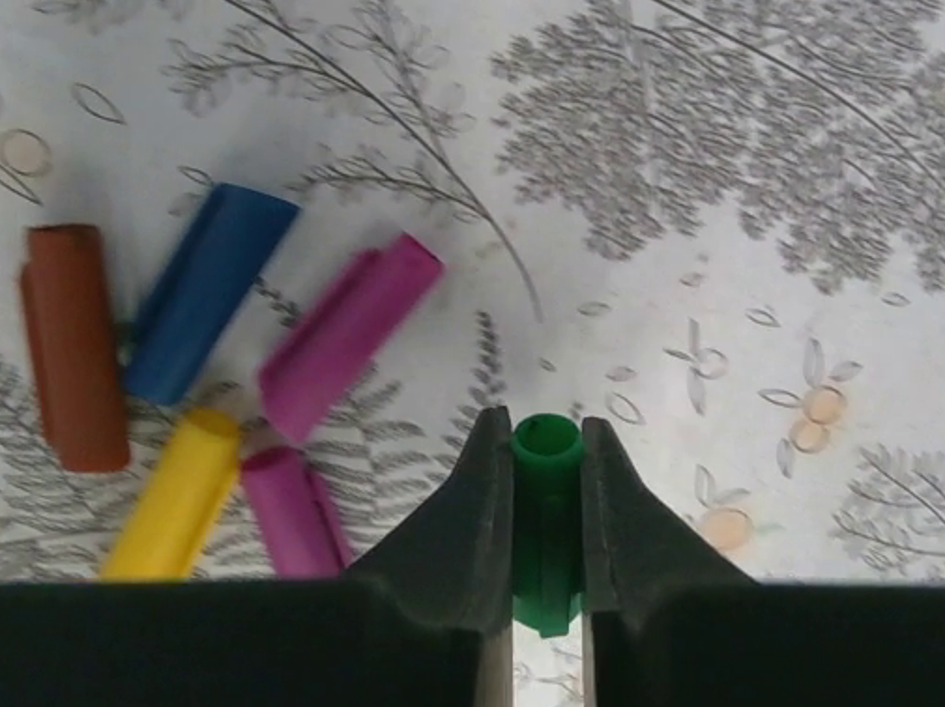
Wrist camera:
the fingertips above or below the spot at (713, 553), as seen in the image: above
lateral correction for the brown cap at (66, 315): left
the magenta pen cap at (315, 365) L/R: left
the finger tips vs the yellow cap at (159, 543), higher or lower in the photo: higher
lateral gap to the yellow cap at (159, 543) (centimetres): 7.1 left
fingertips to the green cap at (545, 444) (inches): 0.8
